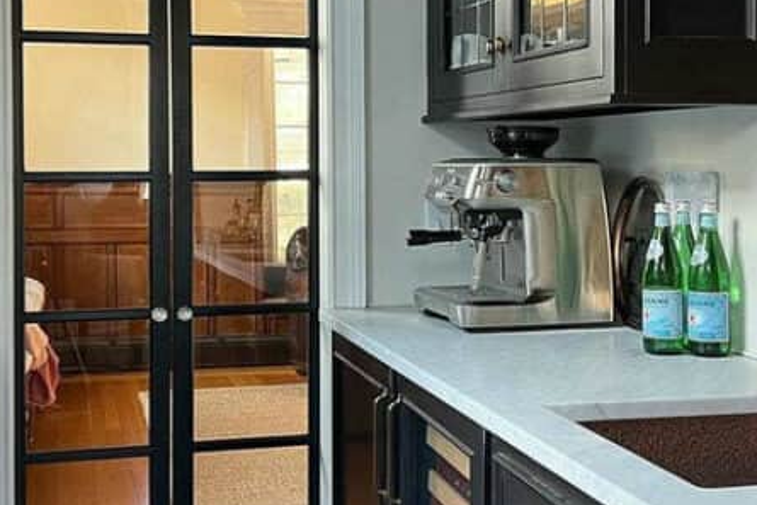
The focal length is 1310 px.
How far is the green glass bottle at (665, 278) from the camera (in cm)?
260.7
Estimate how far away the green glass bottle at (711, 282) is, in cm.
258.8
